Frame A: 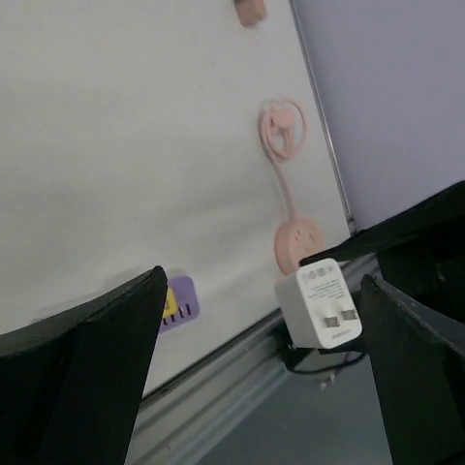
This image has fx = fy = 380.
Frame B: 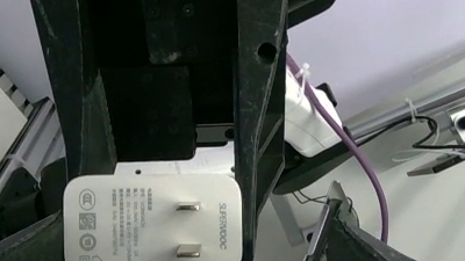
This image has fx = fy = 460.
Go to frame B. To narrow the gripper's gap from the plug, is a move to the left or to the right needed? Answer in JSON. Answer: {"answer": "left"}
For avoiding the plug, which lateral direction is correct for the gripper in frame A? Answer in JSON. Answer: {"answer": "left"}
